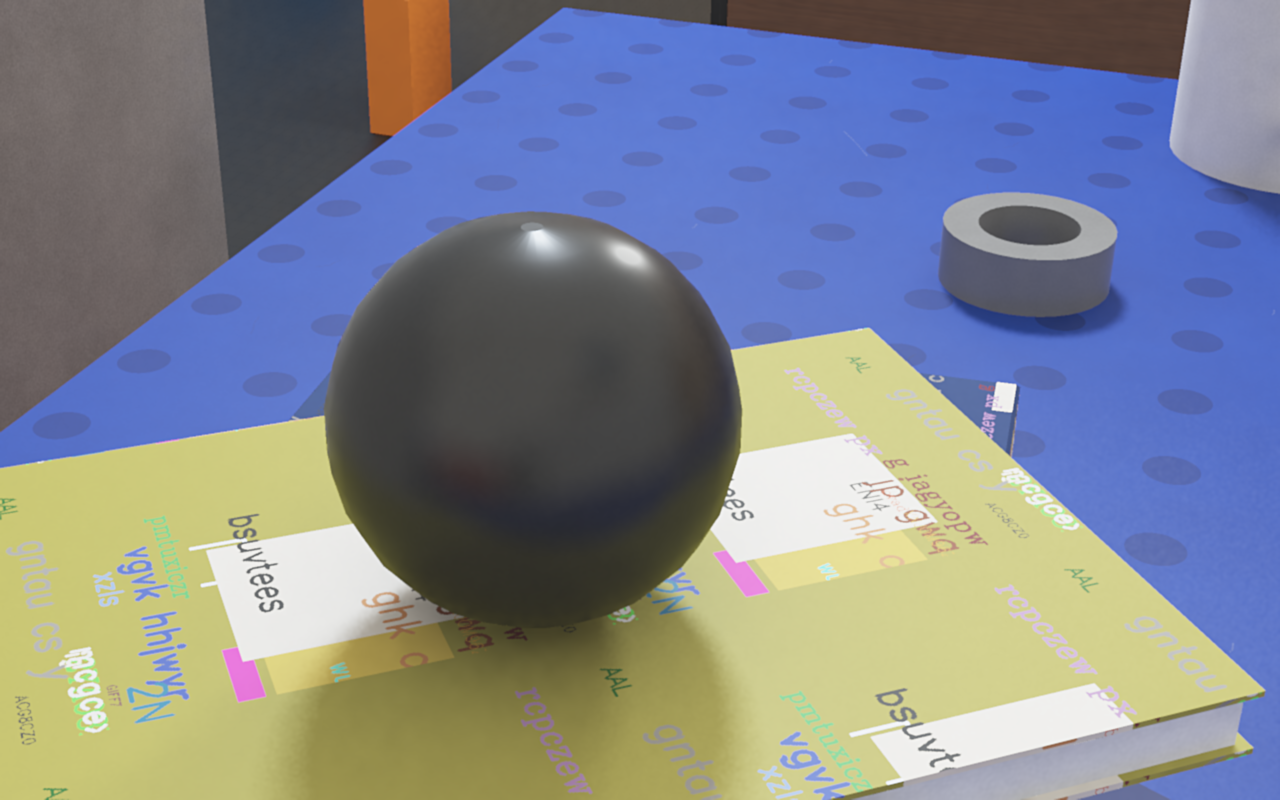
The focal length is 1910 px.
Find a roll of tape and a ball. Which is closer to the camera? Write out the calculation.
Roll of tape: pixel (1022, 267), depth: about 57.8 cm
Ball: pixel (533, 419), depth: about 23.2 cm
Compare the depths: 23.2 < 57.8
Answer: ball
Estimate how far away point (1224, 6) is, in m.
0.666
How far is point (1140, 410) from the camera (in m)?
0.532
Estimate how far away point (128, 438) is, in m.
0.510
